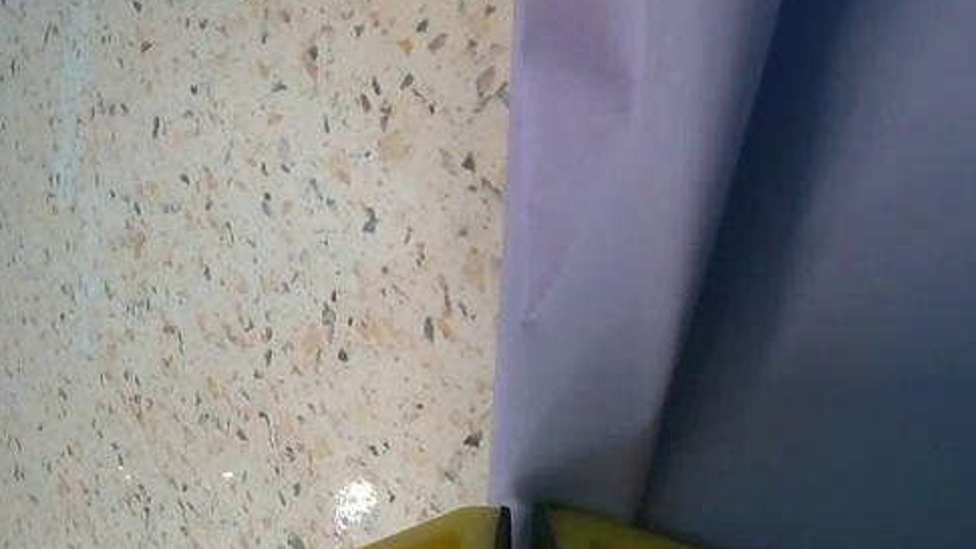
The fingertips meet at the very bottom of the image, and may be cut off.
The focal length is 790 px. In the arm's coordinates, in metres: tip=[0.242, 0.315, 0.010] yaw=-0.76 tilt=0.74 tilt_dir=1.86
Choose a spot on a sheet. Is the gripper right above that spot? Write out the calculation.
Sheet: at (872, 167)
Going straight down, the gripper lands at: (523, 545)
Offset right in the image ≈ 0.036 m
Offset up in the image ≈ 0.044 m
Image right, in the arm's axes = (cos(yaw), sin(yaw)) = (cos(-0.76), sin(-0.76)) = (0.725, -0.689)
Image up, in the arm's axes = (-sin(yaw), cos(yaw)) = (0.689, 0.725)
Move = offset right × image right + offset up × image up = 0.036 × (0.725, -0.689) + 0.044 × (0.689, 0.725) = (0.056, 0.007) m
New position = tip + move = (0.242, 0.315) + (0.056, 0.007) = (0.298, 0.322) m
Length of the move = √(0.056² + 0.007²) = 0.056 m
Lined up (within 0.02 m)? 0.056 ≥ 0.02, so no
